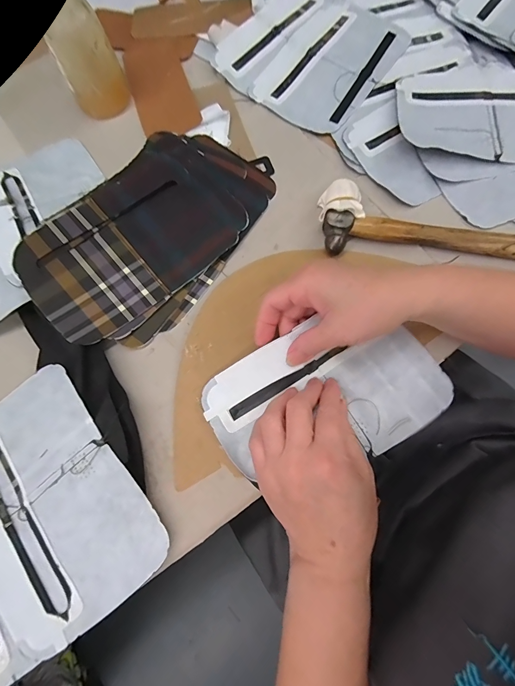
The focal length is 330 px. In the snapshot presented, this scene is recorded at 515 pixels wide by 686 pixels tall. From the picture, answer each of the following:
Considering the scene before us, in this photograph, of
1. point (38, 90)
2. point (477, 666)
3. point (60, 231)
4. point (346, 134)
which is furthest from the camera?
point (38, 90)

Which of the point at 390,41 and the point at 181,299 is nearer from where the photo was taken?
the point at 181,299

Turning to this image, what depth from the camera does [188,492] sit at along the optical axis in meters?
0.277

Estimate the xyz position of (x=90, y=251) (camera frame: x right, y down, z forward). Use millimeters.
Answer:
(-158, -86, 316)

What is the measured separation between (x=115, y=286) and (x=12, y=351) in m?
0.114

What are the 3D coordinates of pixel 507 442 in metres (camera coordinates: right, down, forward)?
(0.278, 0.110, 0.372)

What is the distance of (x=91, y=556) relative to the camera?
25.9cm

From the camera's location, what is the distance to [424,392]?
29.0 centimetres

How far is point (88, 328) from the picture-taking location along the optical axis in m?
0.302

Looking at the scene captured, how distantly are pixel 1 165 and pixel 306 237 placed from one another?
35.9cm

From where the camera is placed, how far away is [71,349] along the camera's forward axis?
0.308 meters

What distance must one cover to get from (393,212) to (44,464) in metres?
0.407

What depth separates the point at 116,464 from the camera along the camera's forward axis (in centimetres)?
26.4

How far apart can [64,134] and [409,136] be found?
40.1 cm

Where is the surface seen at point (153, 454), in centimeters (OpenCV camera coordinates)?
(-9.0, 9.6, 28.7)

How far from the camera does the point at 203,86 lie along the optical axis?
415 millimetres

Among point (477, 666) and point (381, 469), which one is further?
point (381, 469)

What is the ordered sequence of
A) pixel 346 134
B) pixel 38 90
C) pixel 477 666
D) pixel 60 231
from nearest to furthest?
pixel 477 666 < pixel 60 231 < pixel 346 134 < pixel 38 90

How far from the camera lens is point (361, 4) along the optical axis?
0.429m

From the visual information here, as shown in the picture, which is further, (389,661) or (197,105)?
(197,105)

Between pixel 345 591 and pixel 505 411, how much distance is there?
0.342m

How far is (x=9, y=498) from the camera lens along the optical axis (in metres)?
0.276

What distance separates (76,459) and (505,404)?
0.498 m
